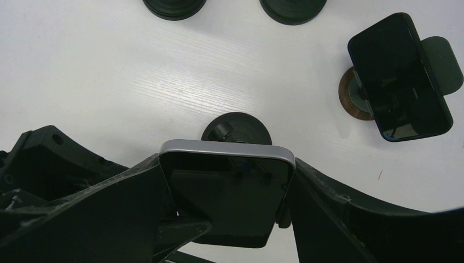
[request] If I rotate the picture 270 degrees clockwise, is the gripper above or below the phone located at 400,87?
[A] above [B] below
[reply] [B]
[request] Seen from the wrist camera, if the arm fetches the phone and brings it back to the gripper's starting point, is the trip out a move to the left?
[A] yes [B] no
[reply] [B]
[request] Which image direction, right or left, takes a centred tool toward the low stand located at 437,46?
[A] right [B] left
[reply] [A]
